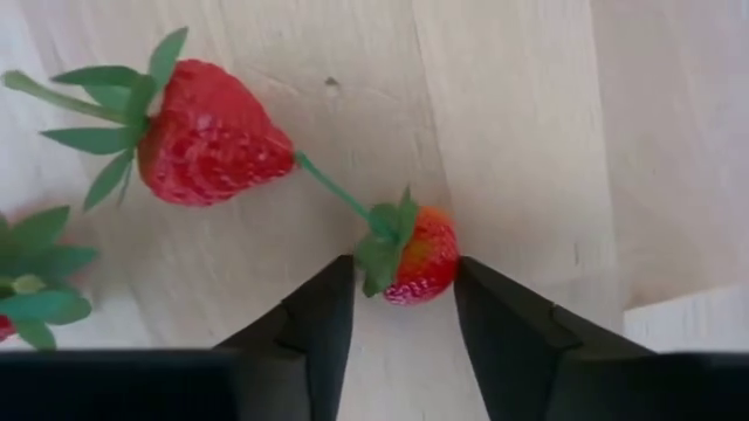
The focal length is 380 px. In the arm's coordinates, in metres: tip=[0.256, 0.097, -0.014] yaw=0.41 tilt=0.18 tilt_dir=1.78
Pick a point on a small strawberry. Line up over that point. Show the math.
Small strawberry: pixel (412, 254)
Spot straight below the gripper: (409, 273)
Gap right in the picture ≈ 0.000 m
Gap up in the picture ≈ 0.009 m
Picture right, in the arm's axes = (cos(yaw), sin(yaw)) = (cos(0.41), sin(0.41)) = (0.917, 0.399)
Picture up, in the arm's axes = (-sin(yaw), cos(yaw)) = (-0.399, 0.917)
Move = gap right · picture right + gap up · picture up = 0.000 · (0.917, 0.399) + 0.009 · (-0.399, 0.917) = (-0.004, 0.008) m
New position = tip + move = (0.256, 0.097) + (-0.004, 0.008) = (0.252, 0.105) m
Length of the move = √((-0.004)² + 0.008²) = 0.009 m
Lined up already (within 0.02 m)? 0.009 < 0.02, so yes
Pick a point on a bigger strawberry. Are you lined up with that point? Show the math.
Bigger strawberry: pixel (211, 132)
Spot straight below the gripper: (409, 273)
Gap right in the picture ≈ -0.044 m
Gap up in the picture ≈ 0.040 m
Picture right, in the arm's axes = (cos(yaw), sin(yaw)) = (cos(0.41), sin(0.41)) = (0.917, 0.399)
Picture up, in the arm's axes = (-sin(yaw), cos(yaw)) = (-0.399, 0.917)
Move = gap right · picture right + gap up · picture up = -0.044 · (0.917, 0.399) + 0.040 · (-0.399, 0.917) = (-0.056, 0.019) m
New position = tip + move = (0.256, 0.097) + (-0.056, 0.019) = (0.200, 0.116) m
Length of the move = √((-0.056)² + 0.019²) = 0.059 m
Lined up (within 0.02 m)? 0.059 ≥ 0.02, so no
